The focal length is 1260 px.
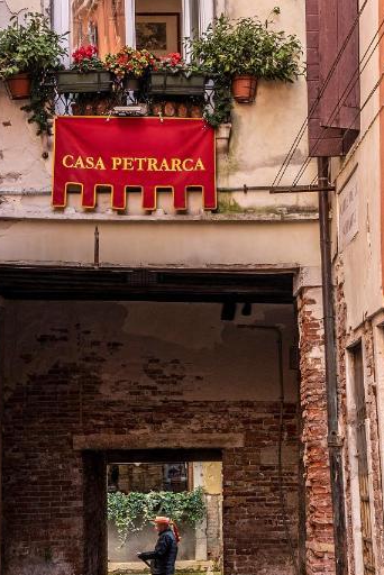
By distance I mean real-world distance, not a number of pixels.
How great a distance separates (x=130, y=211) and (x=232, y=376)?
193 inches

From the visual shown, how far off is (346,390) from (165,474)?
675 inches

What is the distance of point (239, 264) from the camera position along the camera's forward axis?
34.8 ft

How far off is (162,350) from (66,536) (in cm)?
242

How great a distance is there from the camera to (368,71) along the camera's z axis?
872cm

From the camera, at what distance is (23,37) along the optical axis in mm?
10191

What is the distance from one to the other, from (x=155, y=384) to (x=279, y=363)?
1.49 metres

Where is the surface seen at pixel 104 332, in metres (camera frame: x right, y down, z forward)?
(-1.04, 0.54, 14.98)

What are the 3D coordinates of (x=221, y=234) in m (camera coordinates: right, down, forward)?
(0.25, -0.45, 10.56)

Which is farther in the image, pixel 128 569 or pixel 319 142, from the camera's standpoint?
pixel 128 569

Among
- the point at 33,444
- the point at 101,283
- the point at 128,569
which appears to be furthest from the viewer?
the point at 128,569

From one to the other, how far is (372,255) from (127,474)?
18440 millimetres

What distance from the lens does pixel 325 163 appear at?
10432 millimetres

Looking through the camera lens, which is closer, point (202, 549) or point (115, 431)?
point (115, 431)

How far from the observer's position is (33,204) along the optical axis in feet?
34.0

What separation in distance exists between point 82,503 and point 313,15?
23.9ft

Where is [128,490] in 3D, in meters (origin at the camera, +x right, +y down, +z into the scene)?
(-1.32, 4.21, 26.24)

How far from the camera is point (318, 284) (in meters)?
10.7

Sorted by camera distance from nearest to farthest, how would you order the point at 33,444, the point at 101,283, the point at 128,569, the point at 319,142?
the point at 319,142 → the point at 101,283 → the point at 33,444 → the point at 128,569

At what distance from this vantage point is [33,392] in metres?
14.9

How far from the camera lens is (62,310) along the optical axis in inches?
592

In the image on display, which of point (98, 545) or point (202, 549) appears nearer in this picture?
point (98, 545)

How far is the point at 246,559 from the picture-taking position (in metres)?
14.6
